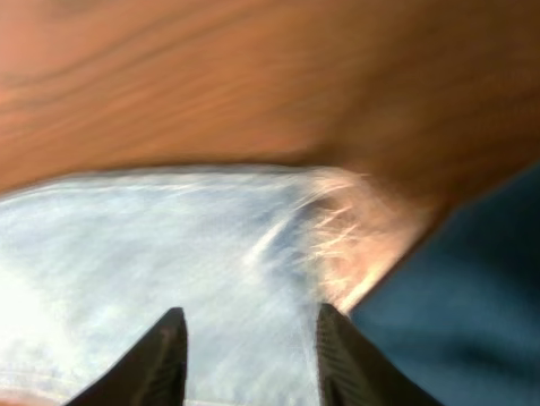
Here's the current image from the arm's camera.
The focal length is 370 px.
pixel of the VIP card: can't see any VIP card
